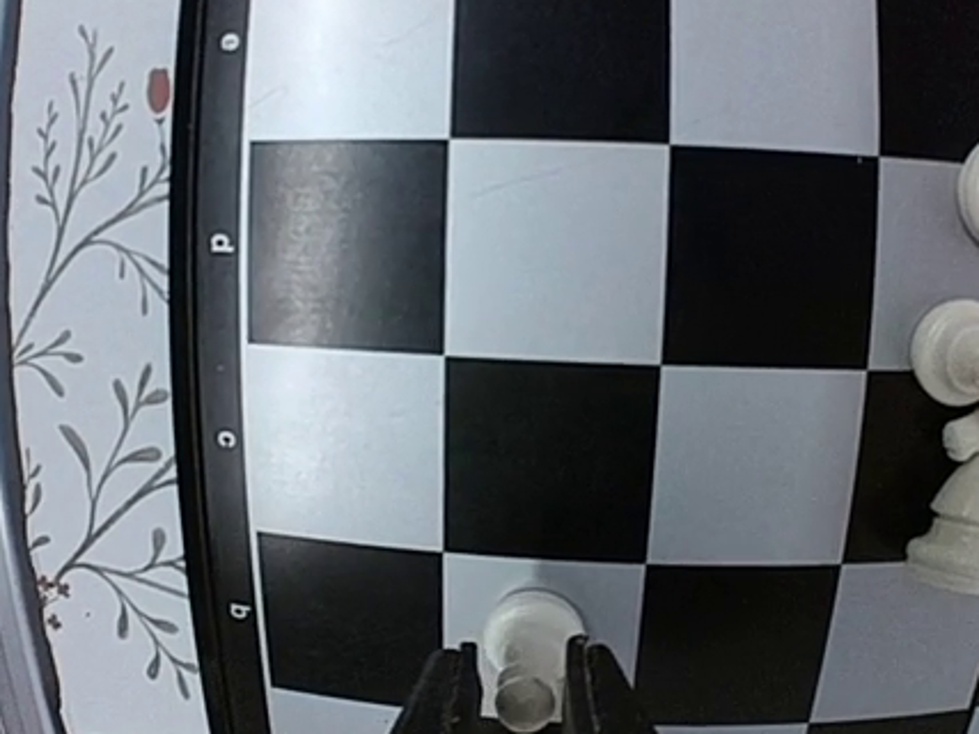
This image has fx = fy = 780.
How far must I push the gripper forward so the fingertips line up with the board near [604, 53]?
1.9 inches in the pointing direction.
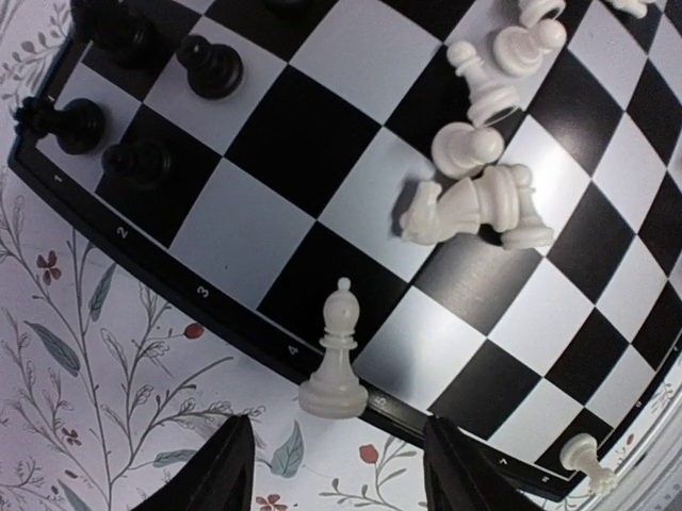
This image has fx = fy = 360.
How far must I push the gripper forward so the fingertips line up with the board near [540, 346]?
0.8 inches in the pointing direction.
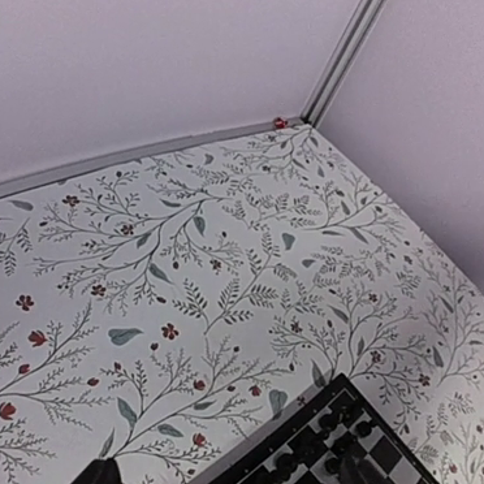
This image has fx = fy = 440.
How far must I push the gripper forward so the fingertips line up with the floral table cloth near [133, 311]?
11.6 inches in the pointing direction.
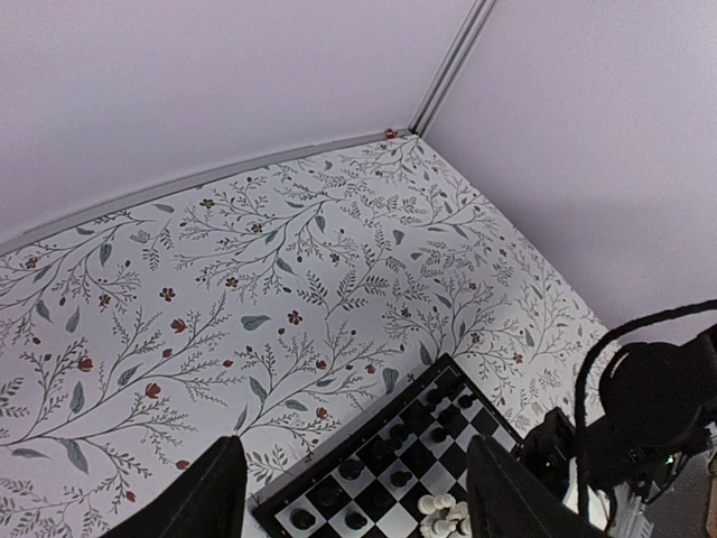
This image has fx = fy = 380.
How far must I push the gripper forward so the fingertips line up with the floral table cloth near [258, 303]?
11.3 inches in the pointing direction.
